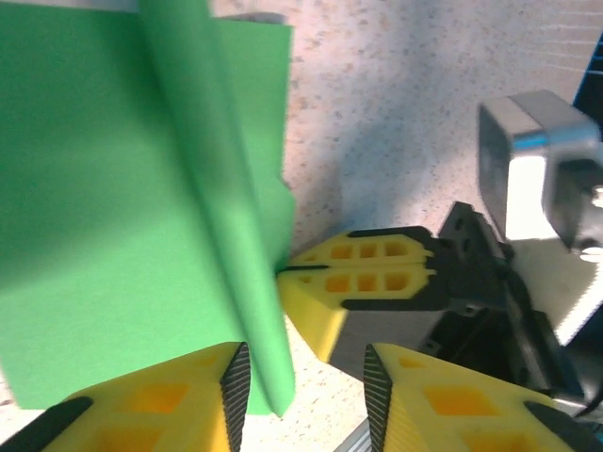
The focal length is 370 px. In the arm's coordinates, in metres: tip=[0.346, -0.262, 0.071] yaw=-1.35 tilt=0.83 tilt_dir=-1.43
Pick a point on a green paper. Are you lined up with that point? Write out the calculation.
Green paper: at (118, 286)
Spot straight below the gripper: (184, 266)
Offset right in the picture ~ -0.023 m
Offset up in the picture ~ 0.004 m
Picture right, in the arm's axes = (cos(yaw), sin(yaw)) = (cos(-1.35), sin(-1.35)) = (0.219, -0.976)
Picture up, in the arm's axes = (-sin(yaw), cos(yaw)) = (0.976, 0.219)
Move = offset right * picture right + offset up * picture up = -0.023 * (0.219, -0.976) + 0.004 * (0.976, 0.219) = (-0.001, 0.023) m
Goal = tip + move = (0.346, -0.262) + (-0.001, 0.023) = (0.345, -0.239) m
Distance to move = sqrt((-0.001)**2 + 0.023**2) = 0.023 m
Lined up (within 0.02 m)? 0.023 >= 0.02, so no
